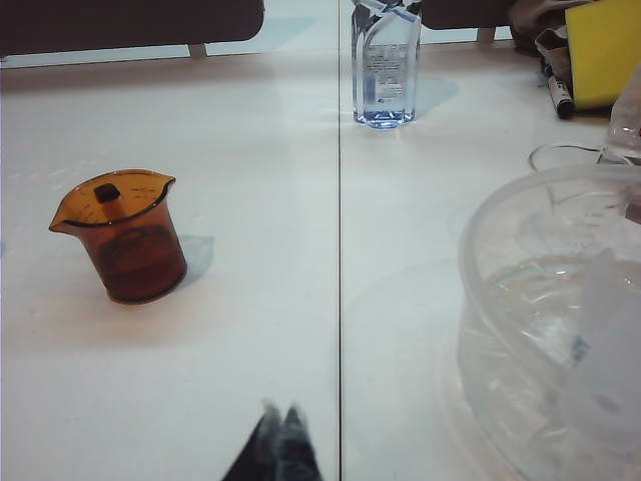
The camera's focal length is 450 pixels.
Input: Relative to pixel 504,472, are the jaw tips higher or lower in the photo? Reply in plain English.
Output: The jaw tips are higher in the photo.
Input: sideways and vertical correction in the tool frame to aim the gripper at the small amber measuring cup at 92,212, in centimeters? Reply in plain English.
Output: In the tool frame, pointing the fingers straight at the small amber measuring cup at 92,212 calls for a shift of 13.4 centimeters to the left and 4.7 centimeters down.
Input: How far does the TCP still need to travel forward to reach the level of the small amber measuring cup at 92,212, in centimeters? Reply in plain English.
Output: Estimated 17.5 centimeters.
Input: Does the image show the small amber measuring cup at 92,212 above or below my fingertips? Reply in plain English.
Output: In the image, the small amber measuring cup at 92,212 is above the fingertips.
